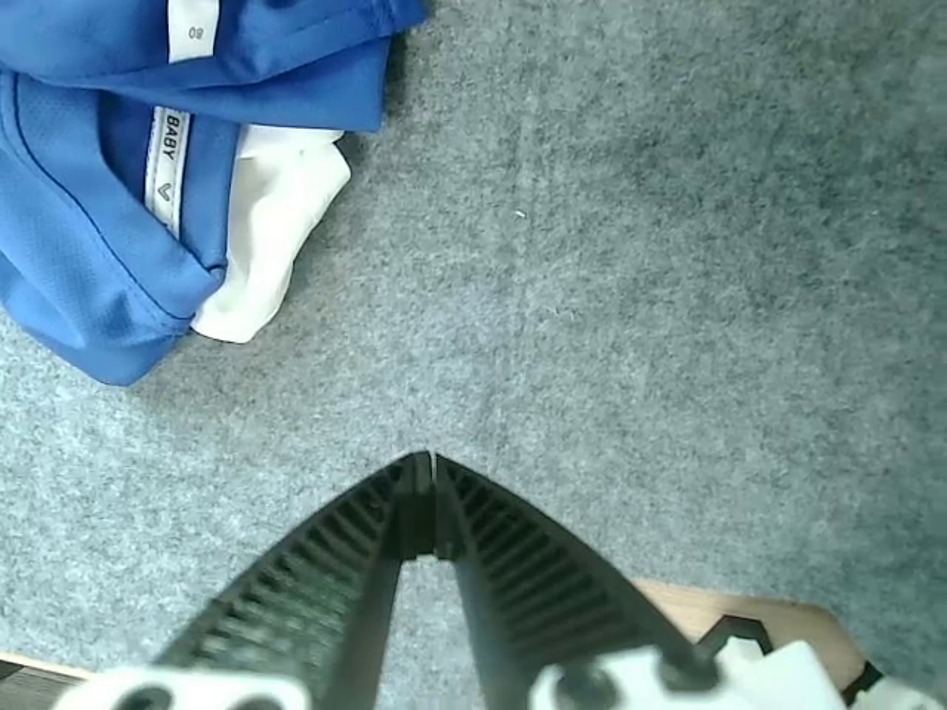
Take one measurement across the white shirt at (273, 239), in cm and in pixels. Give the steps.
True size ~ 7.5 cm
Endpoints: (245, 342), (303, 131)
Size in the image = sqrt((303 - 245)**2 + (342 - 131)**2) = 219 px
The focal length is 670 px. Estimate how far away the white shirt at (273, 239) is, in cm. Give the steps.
Distance = focal length * true size / size in the image = 670 * 7.5 / 219 = 22.9 cm
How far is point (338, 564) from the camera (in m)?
0.098
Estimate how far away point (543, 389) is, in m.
0.242
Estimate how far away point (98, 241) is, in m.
0.208
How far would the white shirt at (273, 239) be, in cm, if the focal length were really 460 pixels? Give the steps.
Distance = focal length * true size / size in the image = 460 * 7.5 / 219 = 15.8 cm
